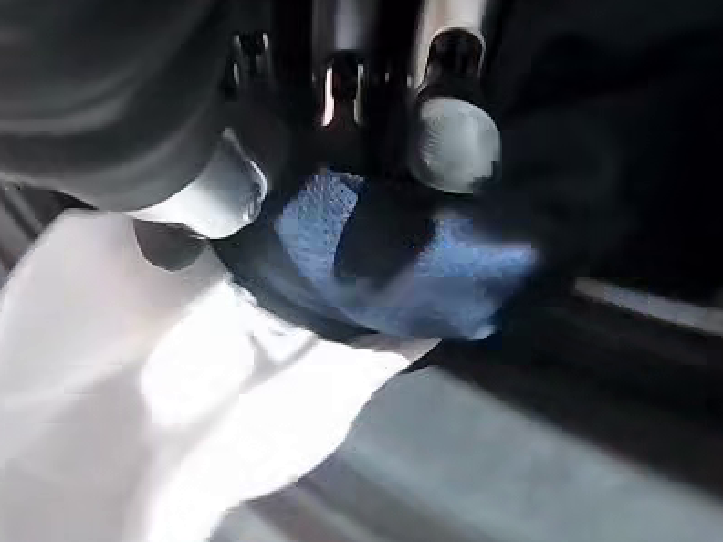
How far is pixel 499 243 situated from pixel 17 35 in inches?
3.18

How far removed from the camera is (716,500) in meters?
0.131

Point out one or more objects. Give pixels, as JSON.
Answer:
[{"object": "blue cloth", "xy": [398, 271]}, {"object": "white cloth", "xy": [114, 420]}]

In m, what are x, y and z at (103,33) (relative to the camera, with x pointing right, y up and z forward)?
(-0.024, 0.022, 0.050)

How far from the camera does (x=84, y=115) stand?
0.184 ft

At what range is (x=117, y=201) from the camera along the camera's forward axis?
7.1cm

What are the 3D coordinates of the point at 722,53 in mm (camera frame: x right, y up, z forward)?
(59, 36, 105)

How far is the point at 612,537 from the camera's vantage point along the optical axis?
0.443ft

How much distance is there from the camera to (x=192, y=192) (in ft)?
0.271

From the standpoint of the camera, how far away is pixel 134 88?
5.7cm

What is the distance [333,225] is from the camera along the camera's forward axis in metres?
0.102

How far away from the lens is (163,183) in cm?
7.2
